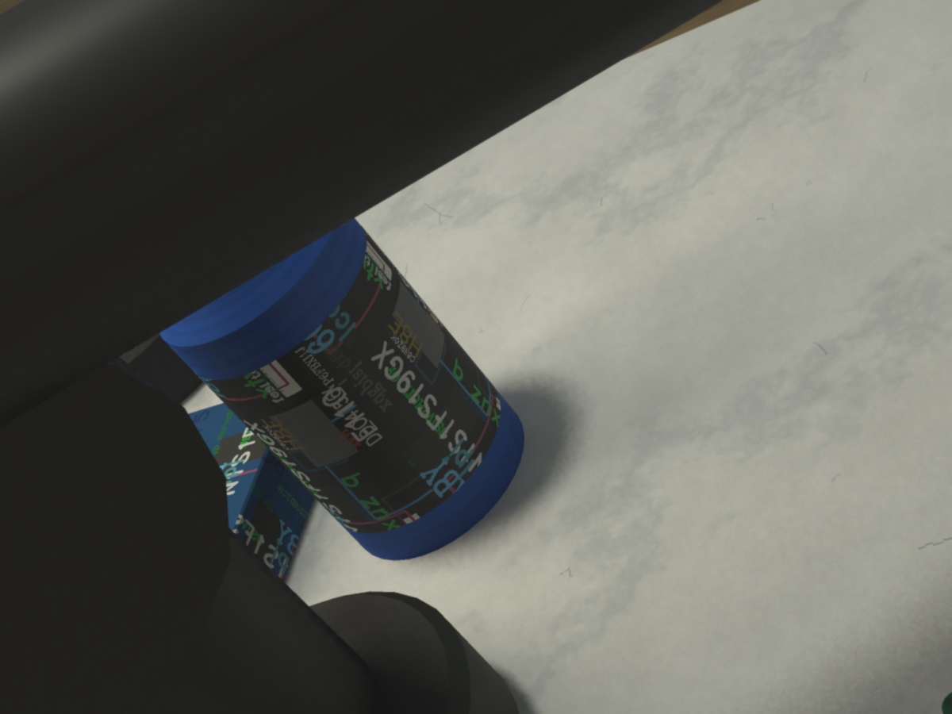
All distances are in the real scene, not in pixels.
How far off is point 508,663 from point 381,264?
0.126m

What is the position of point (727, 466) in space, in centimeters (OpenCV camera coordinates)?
(7.4, 3.2, 51.3)

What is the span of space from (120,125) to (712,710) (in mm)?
230

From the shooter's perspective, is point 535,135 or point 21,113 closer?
point 21,113

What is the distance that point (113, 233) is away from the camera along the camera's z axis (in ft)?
1.037

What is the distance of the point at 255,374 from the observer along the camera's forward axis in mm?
517

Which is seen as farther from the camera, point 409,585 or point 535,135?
point 535,135

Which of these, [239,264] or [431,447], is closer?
[239,264]

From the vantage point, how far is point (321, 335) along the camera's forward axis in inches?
20.23

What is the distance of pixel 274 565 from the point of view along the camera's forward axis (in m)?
0.596

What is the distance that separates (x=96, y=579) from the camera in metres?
0.383

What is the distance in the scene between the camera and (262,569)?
451 mm

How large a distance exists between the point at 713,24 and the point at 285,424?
0.271m

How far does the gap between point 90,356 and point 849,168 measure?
31.9 centimetres

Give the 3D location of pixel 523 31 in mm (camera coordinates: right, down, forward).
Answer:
(9, -59, 319)

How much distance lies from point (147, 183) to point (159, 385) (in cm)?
41.3

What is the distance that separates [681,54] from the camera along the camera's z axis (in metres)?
0.694

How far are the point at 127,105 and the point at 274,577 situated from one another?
17.8 centimetres

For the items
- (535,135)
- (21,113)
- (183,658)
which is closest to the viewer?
(21,113)

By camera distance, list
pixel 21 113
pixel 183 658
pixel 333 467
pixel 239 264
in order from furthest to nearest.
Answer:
pixel 333 467 > pixel 183 658 > pixel 239 264 > pixel 21 113

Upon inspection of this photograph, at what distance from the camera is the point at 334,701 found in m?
0.449

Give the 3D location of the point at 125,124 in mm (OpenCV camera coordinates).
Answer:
(-62, -41, 311)

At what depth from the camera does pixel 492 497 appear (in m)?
0.561
